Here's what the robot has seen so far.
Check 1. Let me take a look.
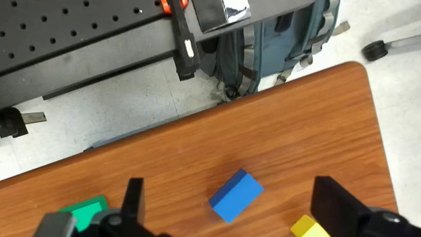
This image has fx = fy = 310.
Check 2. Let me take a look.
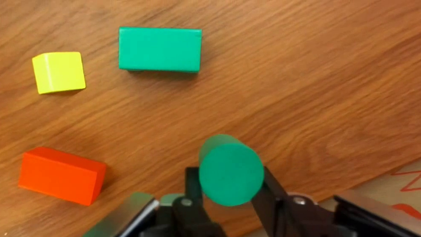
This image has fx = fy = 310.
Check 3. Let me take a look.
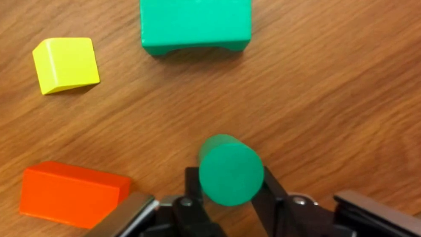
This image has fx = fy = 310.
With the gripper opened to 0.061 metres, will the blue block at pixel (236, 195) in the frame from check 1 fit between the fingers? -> yes
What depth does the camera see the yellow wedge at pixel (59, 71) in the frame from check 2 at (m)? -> Close to 0.243 metres.
